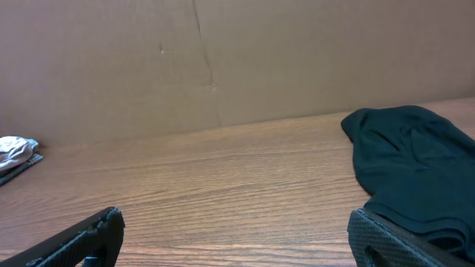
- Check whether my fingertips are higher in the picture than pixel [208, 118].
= no
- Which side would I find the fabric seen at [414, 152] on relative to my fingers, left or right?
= right
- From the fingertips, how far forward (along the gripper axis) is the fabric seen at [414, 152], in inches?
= 10.2
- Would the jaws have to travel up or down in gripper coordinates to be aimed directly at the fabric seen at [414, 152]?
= down
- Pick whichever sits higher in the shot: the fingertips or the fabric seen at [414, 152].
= the fabric seen at [414, 152]
